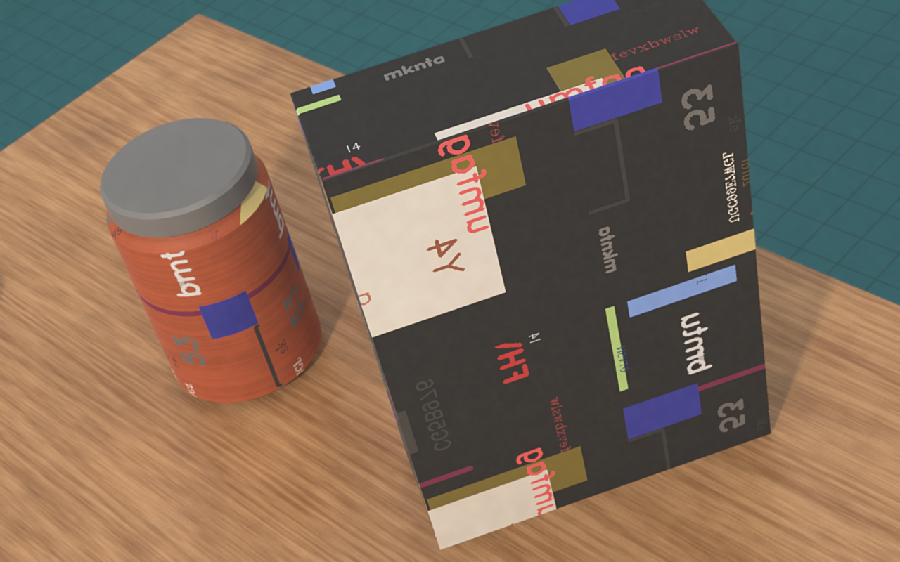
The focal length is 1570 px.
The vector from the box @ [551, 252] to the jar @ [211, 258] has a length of 189 mm.
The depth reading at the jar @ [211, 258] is 724 mm.
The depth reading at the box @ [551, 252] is 608 mm.
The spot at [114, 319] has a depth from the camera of 860 mm.
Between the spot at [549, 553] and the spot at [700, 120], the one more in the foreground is the spot at [700, 120].
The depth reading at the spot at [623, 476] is 704 mm.
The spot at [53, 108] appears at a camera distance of 2677 mm.
